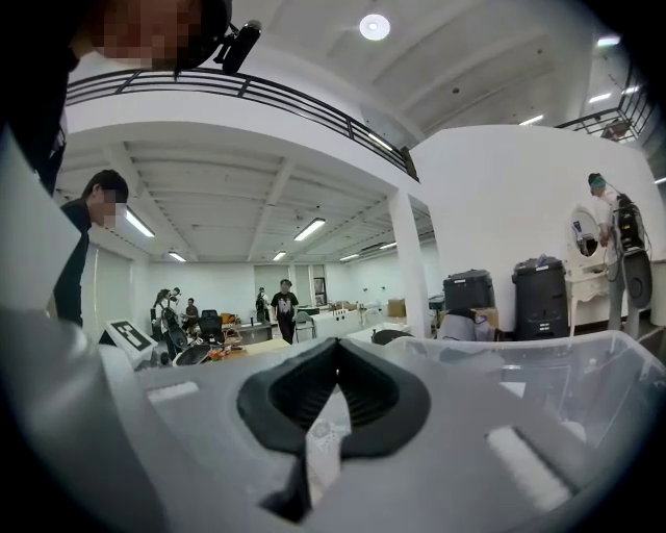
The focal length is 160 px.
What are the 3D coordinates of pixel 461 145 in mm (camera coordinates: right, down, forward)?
(2068, -1965, 1853)

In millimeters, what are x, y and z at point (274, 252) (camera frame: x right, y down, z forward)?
(-2091, -333, 4949)

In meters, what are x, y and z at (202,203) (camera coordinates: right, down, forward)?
(-2.147, -0.937, 1.956)

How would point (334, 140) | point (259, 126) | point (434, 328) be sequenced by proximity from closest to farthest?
point (259, 126)
point (334, 140)
point (434, 328)

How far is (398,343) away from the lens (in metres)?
0.456

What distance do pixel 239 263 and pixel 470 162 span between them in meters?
6.656

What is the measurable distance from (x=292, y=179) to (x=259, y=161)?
51.7cm

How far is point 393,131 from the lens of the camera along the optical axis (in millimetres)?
4332

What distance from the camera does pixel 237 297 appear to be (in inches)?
189.96

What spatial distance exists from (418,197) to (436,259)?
301.0 centimetres

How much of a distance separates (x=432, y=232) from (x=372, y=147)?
3.490m

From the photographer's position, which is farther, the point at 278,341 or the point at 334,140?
the point at 278,341

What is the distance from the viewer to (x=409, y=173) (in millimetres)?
2823

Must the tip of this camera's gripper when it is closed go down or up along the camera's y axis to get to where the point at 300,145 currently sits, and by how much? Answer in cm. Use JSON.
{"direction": "up", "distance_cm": 110.0}

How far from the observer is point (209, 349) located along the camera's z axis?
1.206 metres

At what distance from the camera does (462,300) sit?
1498mm

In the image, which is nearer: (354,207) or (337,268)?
(354,207)

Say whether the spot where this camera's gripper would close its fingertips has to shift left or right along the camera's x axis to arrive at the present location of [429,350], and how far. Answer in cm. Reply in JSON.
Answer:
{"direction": "right", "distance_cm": 27.8}

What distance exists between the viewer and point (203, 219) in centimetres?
238.2

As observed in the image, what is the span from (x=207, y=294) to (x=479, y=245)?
700.0 centimetres

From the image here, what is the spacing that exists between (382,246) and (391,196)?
10.329 feet

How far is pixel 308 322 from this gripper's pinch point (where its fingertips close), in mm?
4445

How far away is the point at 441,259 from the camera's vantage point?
2341 millimetres

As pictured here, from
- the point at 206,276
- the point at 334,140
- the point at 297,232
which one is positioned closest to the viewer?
the point at 334,140

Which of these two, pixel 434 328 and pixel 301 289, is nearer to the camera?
pixel 434 328

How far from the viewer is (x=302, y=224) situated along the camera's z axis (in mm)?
3402

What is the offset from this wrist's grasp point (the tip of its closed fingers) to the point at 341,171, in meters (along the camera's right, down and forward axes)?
(0.051, -1.070, 1.501)
